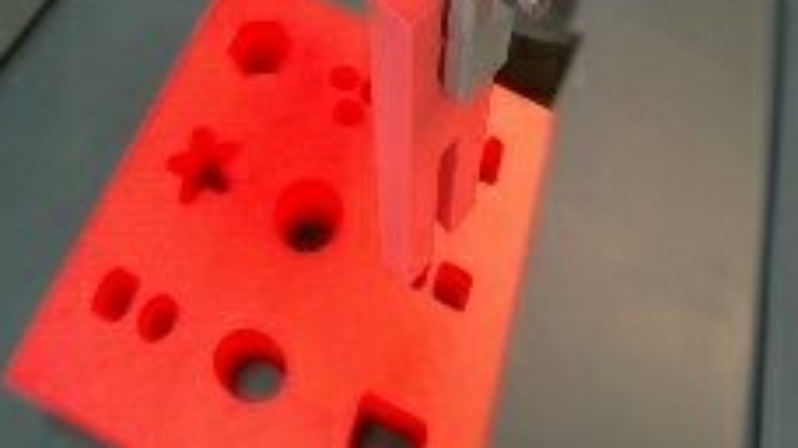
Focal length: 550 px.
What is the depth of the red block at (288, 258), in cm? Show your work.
Actual span ≈ 22.4 cm
Edges: (124, 167), (497, 374)
Span in pixels = sqrt((497 - 124)^2 + (374 - 167)^2) = 427 px
Distance from the camera = focal length * actual span / span in pixels = 550 * 22.4 / 427 = 28.9 cm
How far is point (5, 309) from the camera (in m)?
0.323
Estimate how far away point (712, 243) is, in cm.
38.4
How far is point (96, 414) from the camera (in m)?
0.261
